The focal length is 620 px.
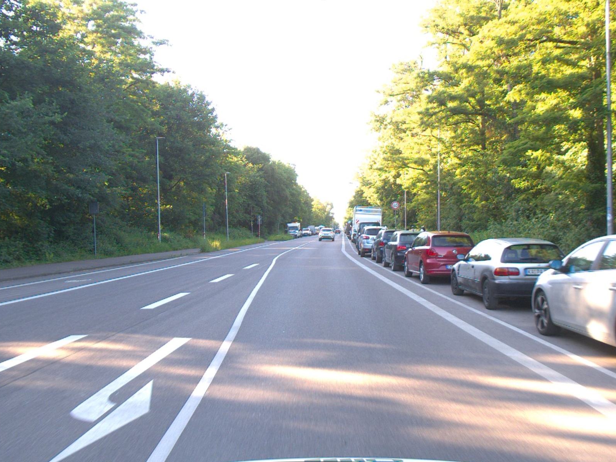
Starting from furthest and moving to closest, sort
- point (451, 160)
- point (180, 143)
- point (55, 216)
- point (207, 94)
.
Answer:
point (207, 94) > point (180, 143) > point (451, 160) > point (55, 216)

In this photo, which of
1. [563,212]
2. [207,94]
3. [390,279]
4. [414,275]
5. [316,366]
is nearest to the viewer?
[316,366]

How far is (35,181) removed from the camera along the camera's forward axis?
30057 mm

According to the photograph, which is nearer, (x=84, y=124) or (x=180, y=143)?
(x=84, y=124)

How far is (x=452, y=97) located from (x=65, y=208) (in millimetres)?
22709

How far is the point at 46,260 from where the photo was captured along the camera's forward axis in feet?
102

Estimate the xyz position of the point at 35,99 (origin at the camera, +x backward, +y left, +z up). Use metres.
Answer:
(-28.68, 12.43, 5.73)

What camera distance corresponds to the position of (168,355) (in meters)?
7.62

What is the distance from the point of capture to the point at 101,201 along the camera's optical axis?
123ft

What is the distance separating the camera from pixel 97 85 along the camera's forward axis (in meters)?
33.1

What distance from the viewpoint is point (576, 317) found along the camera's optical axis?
8.13 metres

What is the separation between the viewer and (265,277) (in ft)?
63.3

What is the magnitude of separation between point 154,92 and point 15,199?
2229 cm

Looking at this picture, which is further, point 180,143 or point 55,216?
point 180,143

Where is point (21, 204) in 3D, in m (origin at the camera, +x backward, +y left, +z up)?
(-29.69, 13.55, 1.21)

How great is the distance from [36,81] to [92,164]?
5.24 metres

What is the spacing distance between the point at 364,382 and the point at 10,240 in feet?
89.1

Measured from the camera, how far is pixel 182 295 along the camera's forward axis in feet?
47.1

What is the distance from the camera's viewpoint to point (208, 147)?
197 ft

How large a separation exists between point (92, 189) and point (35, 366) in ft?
84.4

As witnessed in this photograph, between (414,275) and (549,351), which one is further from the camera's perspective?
(414,275)

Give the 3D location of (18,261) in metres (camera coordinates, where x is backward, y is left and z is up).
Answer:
(-29.84, 13.74, -1.40)

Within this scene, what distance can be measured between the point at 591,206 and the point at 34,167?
2286 cm
